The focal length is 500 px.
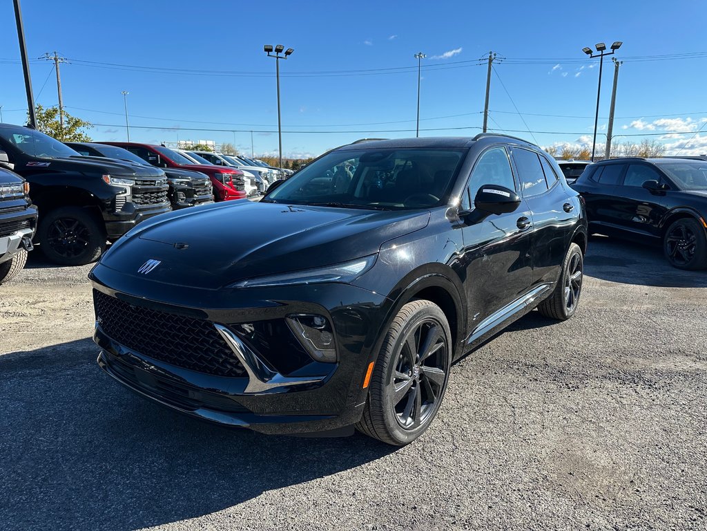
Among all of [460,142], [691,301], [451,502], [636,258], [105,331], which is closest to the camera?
[451,502]

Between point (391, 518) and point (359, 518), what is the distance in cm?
14

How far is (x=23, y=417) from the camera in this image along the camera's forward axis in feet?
9.84

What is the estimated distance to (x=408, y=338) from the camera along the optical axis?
8.64ft

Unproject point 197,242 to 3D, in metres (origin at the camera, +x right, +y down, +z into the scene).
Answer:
(-0.83, -0.12, 2.66)

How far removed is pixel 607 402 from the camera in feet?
11.1

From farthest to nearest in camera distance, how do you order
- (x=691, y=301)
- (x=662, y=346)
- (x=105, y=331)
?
(x=691, y=301)
(x=662, y=346)
(x=105, y=331)

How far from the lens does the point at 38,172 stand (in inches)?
273

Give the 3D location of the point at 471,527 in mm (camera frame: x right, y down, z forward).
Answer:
(514, 1144, 2180)

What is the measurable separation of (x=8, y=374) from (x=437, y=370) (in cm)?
303

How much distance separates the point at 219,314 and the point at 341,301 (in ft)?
1.77

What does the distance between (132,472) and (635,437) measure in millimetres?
2795

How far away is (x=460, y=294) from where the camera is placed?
9.93 feet

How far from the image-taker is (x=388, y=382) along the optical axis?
8.18 ft

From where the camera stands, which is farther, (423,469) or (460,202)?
(460,202)

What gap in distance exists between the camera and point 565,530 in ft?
7.13

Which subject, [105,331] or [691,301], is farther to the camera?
[691,301]

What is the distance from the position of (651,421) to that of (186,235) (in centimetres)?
304

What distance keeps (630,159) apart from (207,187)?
27.7 ft

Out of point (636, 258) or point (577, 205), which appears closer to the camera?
point (577, 205)

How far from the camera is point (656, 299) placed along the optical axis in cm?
609

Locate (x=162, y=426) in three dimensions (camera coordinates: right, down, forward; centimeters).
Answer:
(-112, 94, 293)

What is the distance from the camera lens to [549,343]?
448cm
